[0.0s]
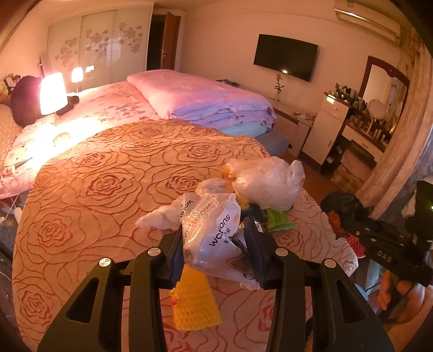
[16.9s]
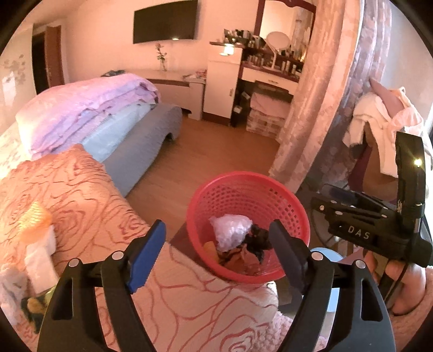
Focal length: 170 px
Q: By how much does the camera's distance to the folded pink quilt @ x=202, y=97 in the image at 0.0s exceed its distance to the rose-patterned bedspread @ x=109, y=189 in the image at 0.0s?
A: 23.1 in
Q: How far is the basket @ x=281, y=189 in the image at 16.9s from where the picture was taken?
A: 12.0 in
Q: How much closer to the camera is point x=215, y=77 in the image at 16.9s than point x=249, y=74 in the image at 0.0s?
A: 37.9 in
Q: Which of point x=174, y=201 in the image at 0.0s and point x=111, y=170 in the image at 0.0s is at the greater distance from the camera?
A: point x=111, y=170 in the image at 0.0s
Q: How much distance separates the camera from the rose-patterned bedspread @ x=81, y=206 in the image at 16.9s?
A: 6.8 in
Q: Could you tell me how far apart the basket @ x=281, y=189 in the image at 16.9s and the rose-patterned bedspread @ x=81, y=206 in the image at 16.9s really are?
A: 13.3 in
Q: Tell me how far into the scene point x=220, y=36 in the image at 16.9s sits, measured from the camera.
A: 49.0 in
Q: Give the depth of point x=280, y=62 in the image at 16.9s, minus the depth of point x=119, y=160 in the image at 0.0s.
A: 33.7 in
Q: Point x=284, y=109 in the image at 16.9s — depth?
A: 51.8 in
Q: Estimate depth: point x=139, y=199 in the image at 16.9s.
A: 34.8 in
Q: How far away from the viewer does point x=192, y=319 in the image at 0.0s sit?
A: 4.8 in
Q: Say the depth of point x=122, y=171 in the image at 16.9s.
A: 30.7 in
